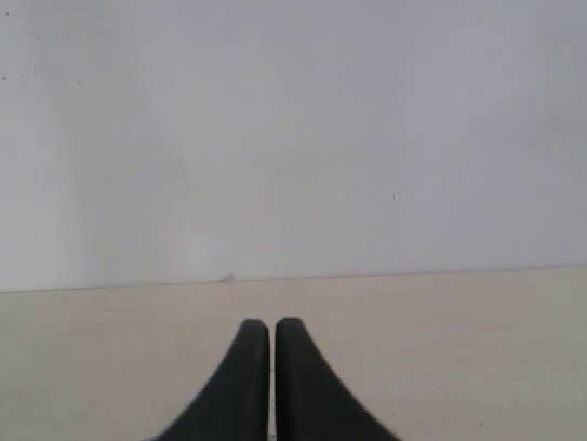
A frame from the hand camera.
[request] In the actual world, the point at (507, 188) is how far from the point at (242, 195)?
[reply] 29.3 cm.
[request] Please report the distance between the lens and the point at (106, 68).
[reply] 57.7 cm.
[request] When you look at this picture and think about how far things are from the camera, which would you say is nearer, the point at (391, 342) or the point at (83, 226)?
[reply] The point at (391, 342).
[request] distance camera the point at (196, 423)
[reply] 7.5 cm.
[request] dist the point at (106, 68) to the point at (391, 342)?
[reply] 41.8 cm.
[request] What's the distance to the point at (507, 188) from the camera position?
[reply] 58.4 cm.
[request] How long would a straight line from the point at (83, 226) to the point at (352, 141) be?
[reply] 35.6 cm.
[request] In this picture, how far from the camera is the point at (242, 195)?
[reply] 62.7 cm.
